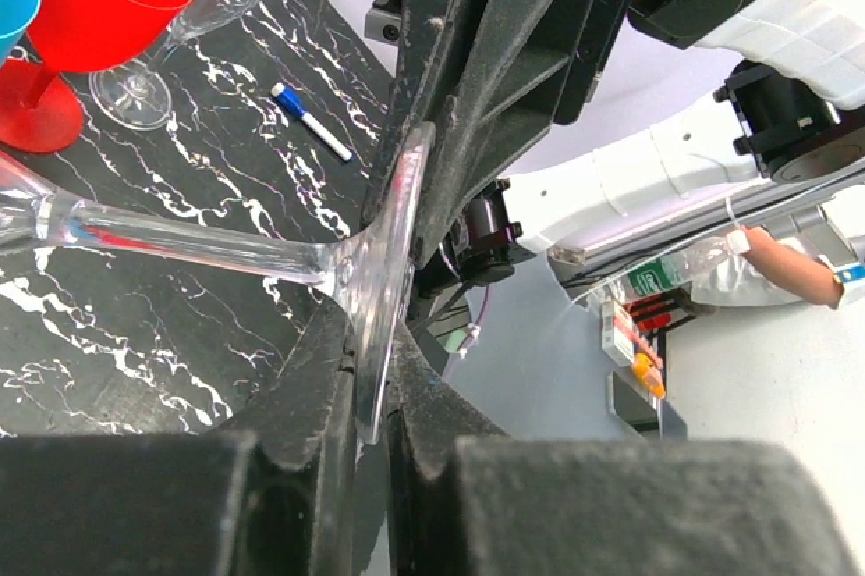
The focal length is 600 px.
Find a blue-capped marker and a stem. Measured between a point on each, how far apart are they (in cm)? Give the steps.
Blue-capped marker: at (283, 95), depth ≈ 60.6 cm
Stem: at (87, 224), depth ≈ 13.3 cm
Difference across the image ≈ 15.2 cm
Depth difference = 60.6 - 13.3 = 47.3 cm
Straight-line distance = √(difference across the image² + depth difference²) = √(15.2² + 47.3²) = 49.7 cm
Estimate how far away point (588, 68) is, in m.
0.179
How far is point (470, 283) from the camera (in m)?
0.587
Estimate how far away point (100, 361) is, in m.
0.396
